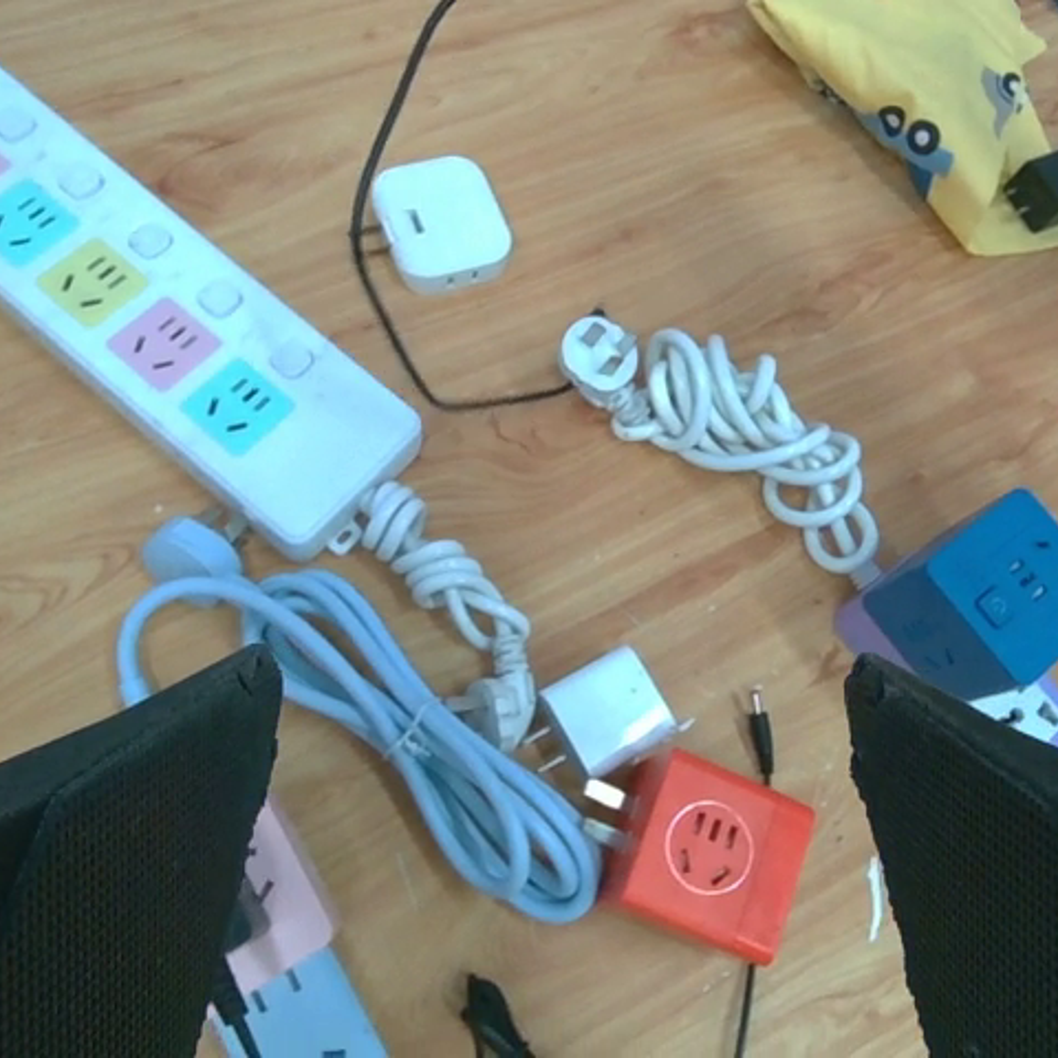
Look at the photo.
Q: To keep a tool well away from the blue cube socket at (995,591), on which side of the long white power strip at (117,287) should it wait, left or right in the image?
A: left
Q: If this camera image were flipped horizontally once, which side of the long white power strip at (117,287) would the blue cube socket at (995,591) be on: right or left?
A: left
Q: To tow the white square adapter at (444,221) over to the red cube socket at (713,849), which way should the robot drag it, left or right?
A: right
